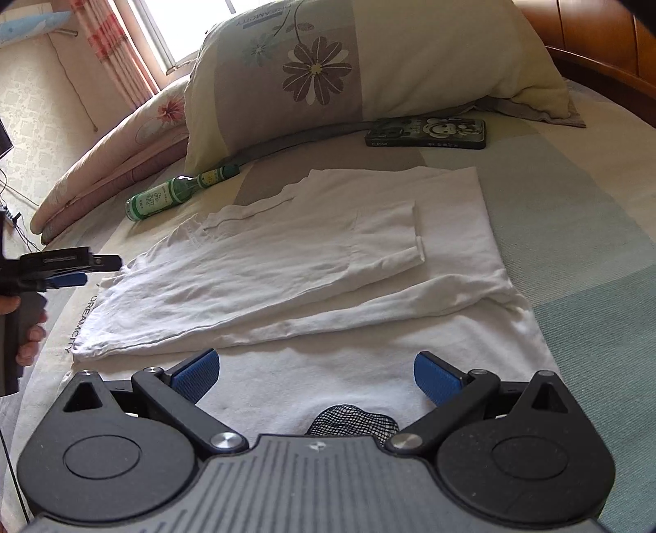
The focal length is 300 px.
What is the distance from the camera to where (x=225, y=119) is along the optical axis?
1.401 feet

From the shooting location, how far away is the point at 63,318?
1.232 ft

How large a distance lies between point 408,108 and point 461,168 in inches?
6.27

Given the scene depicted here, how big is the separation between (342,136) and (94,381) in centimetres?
44.8

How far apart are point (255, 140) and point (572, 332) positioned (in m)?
0.489

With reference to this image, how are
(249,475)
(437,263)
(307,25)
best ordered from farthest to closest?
1. (307,25)
2. (437,263)
3. (249,475)

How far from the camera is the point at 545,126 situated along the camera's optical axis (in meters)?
0.284

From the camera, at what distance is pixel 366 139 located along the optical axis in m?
0.371

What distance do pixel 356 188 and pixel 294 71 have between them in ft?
0.763

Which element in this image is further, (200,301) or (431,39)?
(431,39)

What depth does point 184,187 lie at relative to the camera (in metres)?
0.475

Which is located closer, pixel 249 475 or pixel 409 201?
pixel 249 475

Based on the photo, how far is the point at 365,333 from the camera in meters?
0.183

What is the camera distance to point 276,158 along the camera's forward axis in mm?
447

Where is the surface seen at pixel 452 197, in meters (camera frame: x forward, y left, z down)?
(0.240, -0.117, -0.073)

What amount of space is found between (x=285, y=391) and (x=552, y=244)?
0.213 metres

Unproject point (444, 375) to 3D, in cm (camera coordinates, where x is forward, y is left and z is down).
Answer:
(10.3, -4.8, 3.5)

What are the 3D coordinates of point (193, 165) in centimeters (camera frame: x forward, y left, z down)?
(49.4, 22.4, -21.0)

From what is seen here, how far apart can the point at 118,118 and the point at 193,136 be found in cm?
240.5

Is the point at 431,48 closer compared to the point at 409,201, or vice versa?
the point at 409,201

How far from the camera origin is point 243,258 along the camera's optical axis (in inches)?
11.16

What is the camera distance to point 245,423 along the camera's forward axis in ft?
0.547

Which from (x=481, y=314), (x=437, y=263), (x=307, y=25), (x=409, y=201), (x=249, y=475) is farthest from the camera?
(x=307, y=25)
